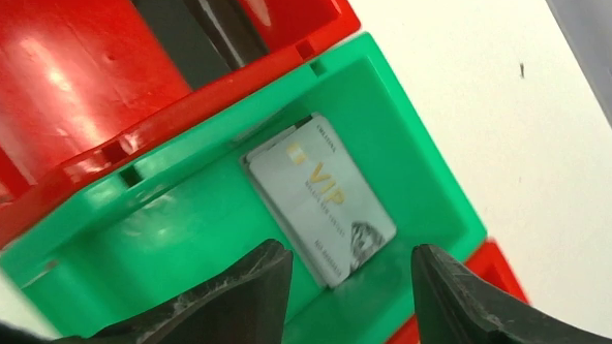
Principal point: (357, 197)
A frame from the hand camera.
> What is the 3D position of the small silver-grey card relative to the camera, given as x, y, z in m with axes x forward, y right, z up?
(0.253, -0.032, 0.018)
